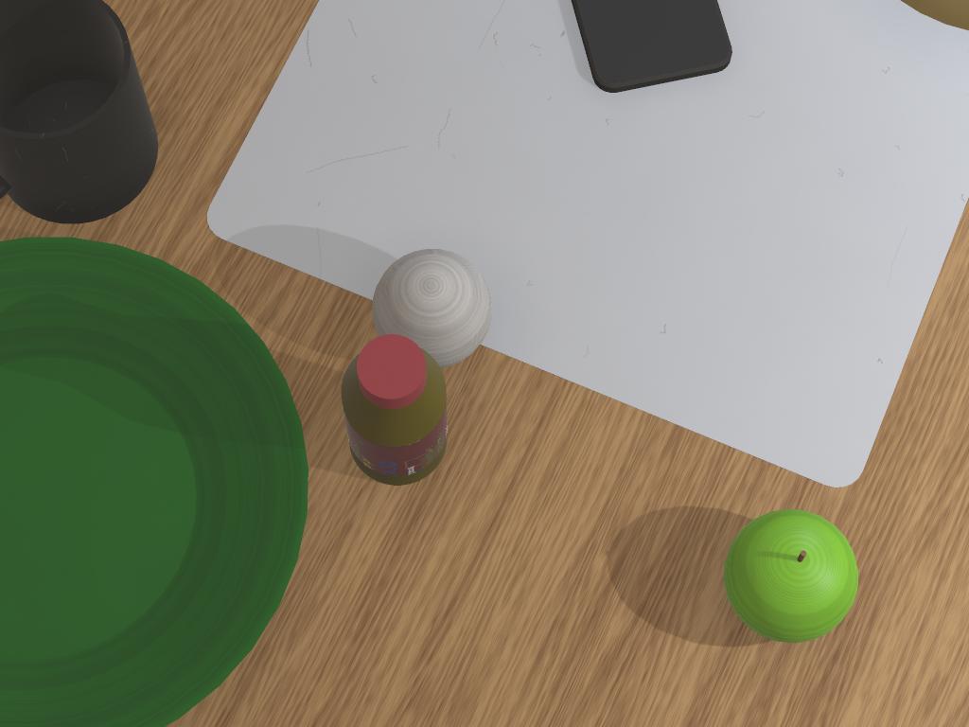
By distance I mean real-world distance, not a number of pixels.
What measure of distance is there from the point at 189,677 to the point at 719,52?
0.411m

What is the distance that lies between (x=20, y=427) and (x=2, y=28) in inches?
7.46

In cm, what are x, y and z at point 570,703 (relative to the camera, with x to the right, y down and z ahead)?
(3.9, 15.5, 93.4)

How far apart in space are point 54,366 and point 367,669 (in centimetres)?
21.2

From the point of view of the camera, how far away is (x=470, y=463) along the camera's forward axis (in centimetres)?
97.5

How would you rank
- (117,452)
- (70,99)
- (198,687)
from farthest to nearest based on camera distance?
(70,99), (117,452), (198,687)

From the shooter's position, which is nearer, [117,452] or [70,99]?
[117,452]

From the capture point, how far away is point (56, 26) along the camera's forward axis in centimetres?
99.2

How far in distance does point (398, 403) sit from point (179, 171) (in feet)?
0.699

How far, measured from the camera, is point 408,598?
3.120 ft

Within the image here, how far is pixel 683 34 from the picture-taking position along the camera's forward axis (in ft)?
3.441

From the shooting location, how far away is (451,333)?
0.948 meters

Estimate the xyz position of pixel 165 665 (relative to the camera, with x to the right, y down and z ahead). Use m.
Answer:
(-0.144, 0.136, 0.924)

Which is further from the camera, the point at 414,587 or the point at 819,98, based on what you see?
the point at 819,98

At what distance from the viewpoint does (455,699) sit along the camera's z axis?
0.935 m

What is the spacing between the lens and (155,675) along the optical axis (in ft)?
3.026

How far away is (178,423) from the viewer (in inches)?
38.42
